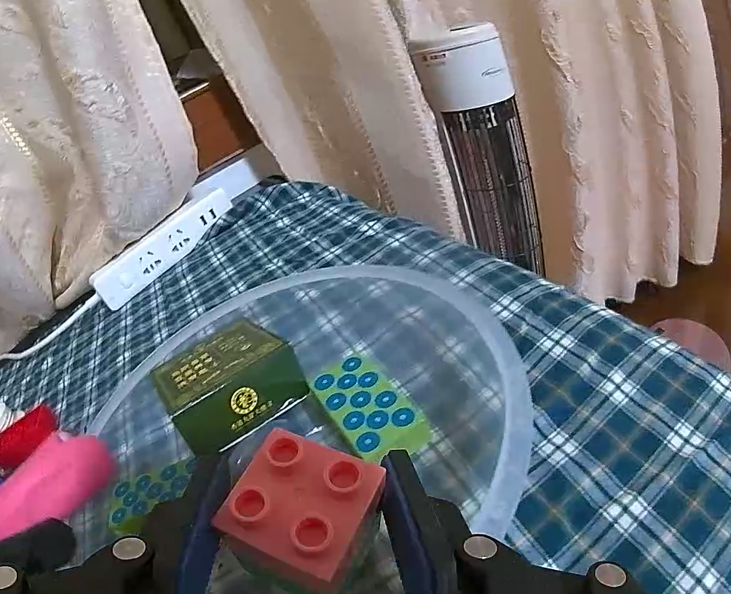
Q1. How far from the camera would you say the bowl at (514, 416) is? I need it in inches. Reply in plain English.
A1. Measured from the camera, the bowl at (514, 416) is 5.5 in away.

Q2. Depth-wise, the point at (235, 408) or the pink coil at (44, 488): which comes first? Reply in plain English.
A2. Measured from the camera, the closer of the point at (235, 408) and the pink coil at (44, 488) is the pink coil at (44, 488).

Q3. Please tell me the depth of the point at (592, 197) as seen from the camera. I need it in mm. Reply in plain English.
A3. From the viewpoint of this photo, the point at (592, 197) is 768 mm away.

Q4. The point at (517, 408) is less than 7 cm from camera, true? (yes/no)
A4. no

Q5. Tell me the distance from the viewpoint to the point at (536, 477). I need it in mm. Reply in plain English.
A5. The z-distance from the camera to the point at (536, 477) is 149 mm.

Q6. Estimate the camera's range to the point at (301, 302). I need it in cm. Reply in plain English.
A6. The point at (301, 302) sits 27.1 cm from the camera.

